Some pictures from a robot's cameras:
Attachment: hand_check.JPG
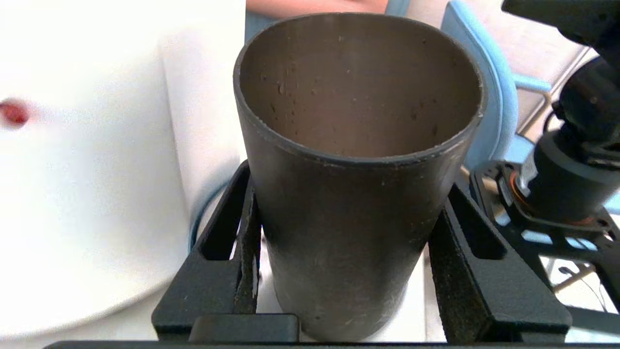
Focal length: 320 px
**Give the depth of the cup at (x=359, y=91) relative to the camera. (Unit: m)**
Roughly 0.156 metres.

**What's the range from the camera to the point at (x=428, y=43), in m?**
Roughly 0.124 metres.

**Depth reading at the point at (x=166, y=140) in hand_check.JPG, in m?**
Roughly 0.122 metres.

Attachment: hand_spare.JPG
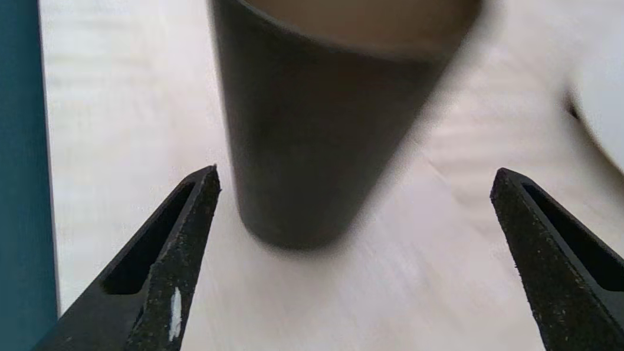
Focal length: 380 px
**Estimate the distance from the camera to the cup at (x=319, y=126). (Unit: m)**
Roughly 0.103 metres.

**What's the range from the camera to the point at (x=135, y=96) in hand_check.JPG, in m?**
Roughly 0.102 metres.

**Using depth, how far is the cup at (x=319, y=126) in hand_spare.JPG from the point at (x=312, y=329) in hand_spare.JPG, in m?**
Roughly 0.090 metres.

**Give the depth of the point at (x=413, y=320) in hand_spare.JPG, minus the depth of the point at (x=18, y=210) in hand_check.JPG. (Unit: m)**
0.060 metres.

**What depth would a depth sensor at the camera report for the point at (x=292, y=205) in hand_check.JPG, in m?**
Roughly 0.101 metres.

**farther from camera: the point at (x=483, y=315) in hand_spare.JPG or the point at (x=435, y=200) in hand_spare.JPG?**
The point at (x=435, y=200) in hand_spare.JPG.

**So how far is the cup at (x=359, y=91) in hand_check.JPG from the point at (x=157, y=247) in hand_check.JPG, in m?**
Roughly 0.125 metres.

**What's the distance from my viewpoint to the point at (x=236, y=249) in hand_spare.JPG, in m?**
Roughly 0.169 metres.

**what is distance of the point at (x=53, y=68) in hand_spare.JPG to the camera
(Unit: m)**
Roughly 0.222 metres.

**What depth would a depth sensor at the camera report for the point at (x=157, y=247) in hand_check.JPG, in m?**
Roughly 0.154 metres.

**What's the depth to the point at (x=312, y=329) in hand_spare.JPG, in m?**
Roughly 0.152 metres.

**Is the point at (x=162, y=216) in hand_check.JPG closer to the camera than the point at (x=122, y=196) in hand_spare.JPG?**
Yes.

